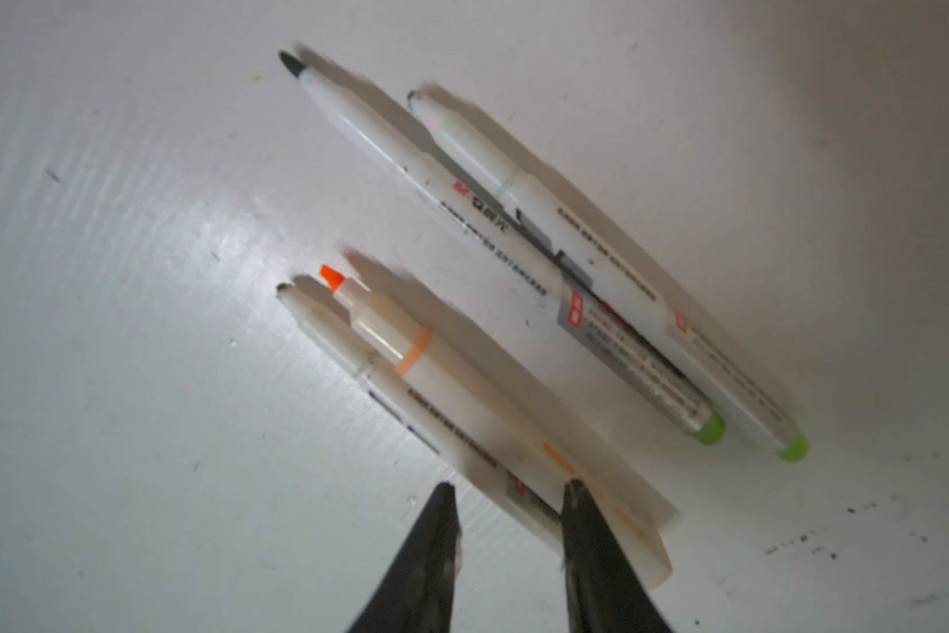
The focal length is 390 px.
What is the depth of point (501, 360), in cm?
10.7
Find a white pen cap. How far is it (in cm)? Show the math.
Location: (318, 321)
Edges: (279, 285), (367, 366)
Size in pixels = sqrt((367 - 279)^2 + (366 - 285)^2) = 120 px
Physical size ≈ 2.9 cm
Depth = focal length * physical size / size in pixels = 390 * 2.9 / 120 = 9.4 cm
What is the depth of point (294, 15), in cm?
8.5
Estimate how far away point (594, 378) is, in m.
0.108
